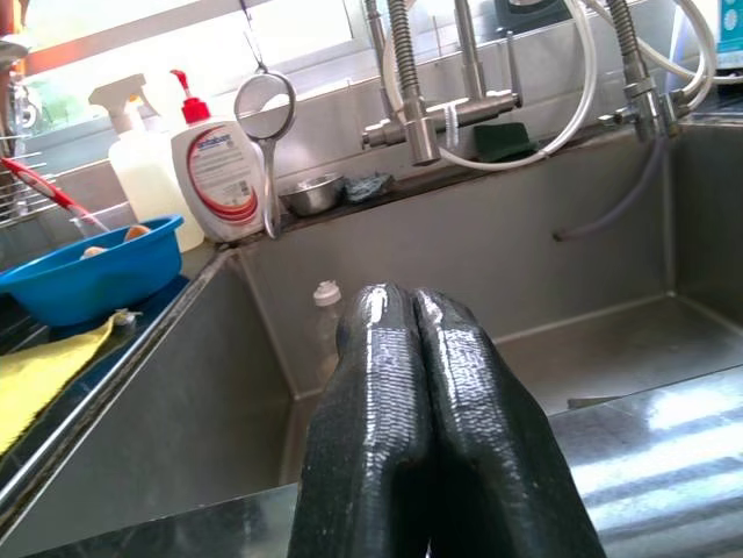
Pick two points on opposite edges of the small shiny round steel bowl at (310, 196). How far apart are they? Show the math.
Actual span ≈ 6.9 cm
Endpoints: (285, 204), (341, 188)
Span in pixels = √((341 − 285)² + (204 − 188)²) = 58 px
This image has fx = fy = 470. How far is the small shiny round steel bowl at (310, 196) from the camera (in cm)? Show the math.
Depth = focal length × actual span / span in pixels = 470 × 6.9 / 58 = 55.9 cm
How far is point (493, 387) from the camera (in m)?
0.06
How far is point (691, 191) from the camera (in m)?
0.52
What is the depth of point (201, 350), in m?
0.40
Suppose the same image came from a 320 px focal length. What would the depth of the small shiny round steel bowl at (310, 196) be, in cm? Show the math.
Depth = focal length × actual span / span in pixels = 320 × 6.9 / 58 = 38.1 cm
